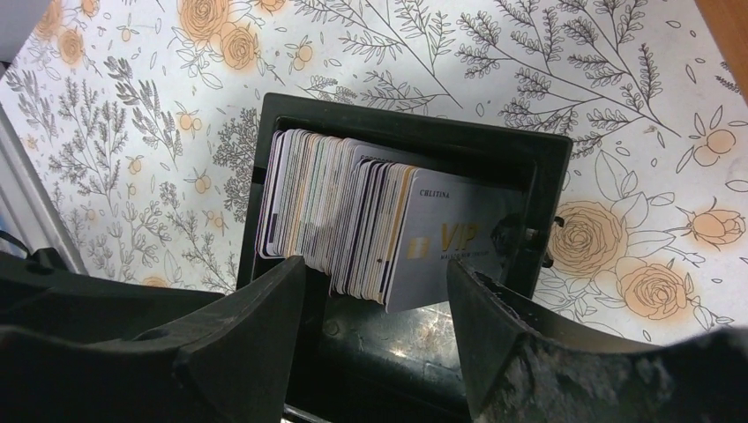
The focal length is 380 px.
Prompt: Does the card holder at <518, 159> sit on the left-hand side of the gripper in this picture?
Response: No.

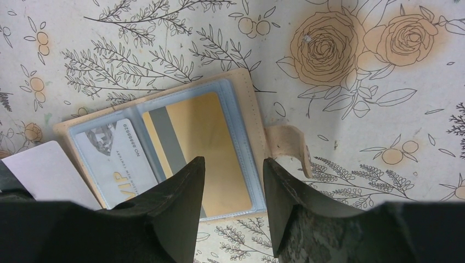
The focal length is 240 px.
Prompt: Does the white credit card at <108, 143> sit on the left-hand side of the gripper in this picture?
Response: Yes.

